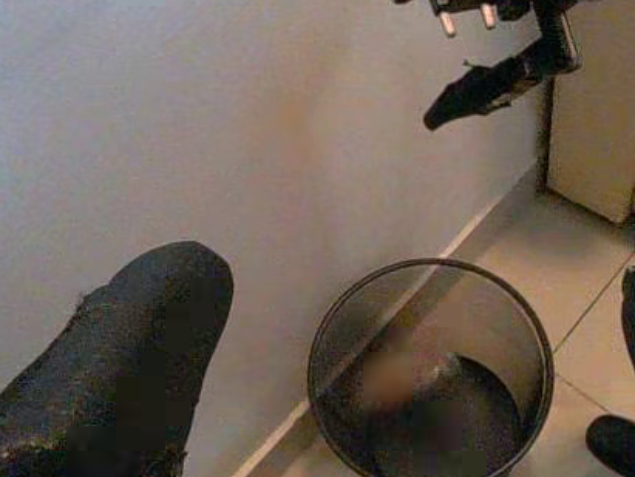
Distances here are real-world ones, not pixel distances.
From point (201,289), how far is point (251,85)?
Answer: 16.8 inches.
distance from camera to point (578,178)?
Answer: 37.5 inches.
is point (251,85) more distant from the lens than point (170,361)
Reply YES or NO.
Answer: YES.
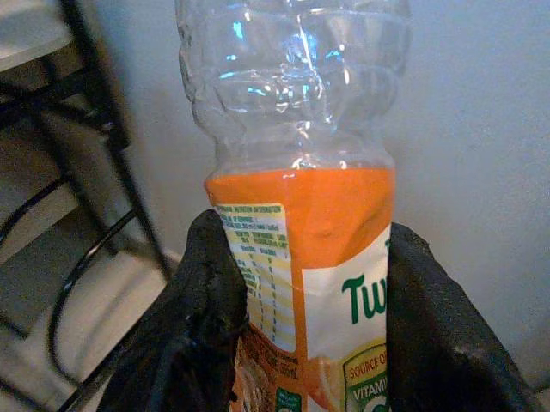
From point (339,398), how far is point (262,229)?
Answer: 1.4 inches.
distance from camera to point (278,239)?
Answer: 2.5 inches.
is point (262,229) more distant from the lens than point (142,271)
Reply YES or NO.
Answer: NO.
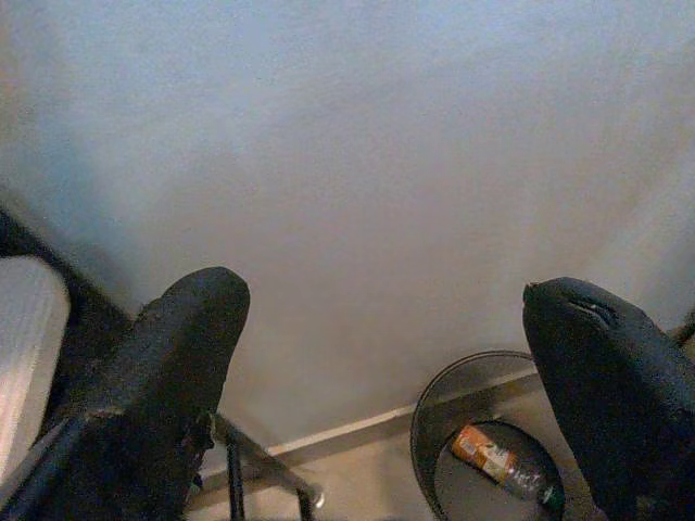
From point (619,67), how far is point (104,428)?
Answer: 16.3 inches.
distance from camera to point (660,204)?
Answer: 19.5 inches.
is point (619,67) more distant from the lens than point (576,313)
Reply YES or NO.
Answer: YES.
